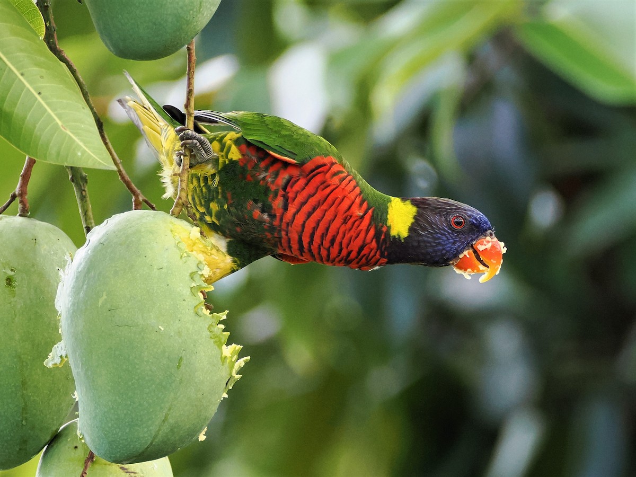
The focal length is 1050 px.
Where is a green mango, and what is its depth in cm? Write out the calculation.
Position in the image: (145, 336)
Edge pixels: (143, 210), (147, 458)
Span in the image = √((147 - 143)² + (458 - 210)²) = 248 px
Physical span ≈ 10.9 cm
Distance = focal length × physical span / span in the image = 1050 × 10.9 / 248 = 46.1 cm
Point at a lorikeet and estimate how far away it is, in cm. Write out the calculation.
Position in the image: (303, 197)
Edge pixels: (122, 105), (500, 264)
Span in the image = √((500 - 122)² + (264 - 105)²) = 410 px
Physical span ≈ 23.2 cm
Distance = focal length × physical span / span in the image = 1050 × 23.2 / 410 = 59.4 cm
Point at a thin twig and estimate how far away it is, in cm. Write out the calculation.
Position in the image: (188, 124)
Edge pixels: (177, 216), (193, 39)
Span in the image = √((193 - 177)² + (216 - 39)²) = 178 px
Physical span ≈ 8.3 cm
Distance = focal length × physical span / span in the image = 1050 × 8.3 / 178 = 49.0 cm
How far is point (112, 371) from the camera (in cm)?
45.4
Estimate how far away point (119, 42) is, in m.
0.45
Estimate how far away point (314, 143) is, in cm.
59.2
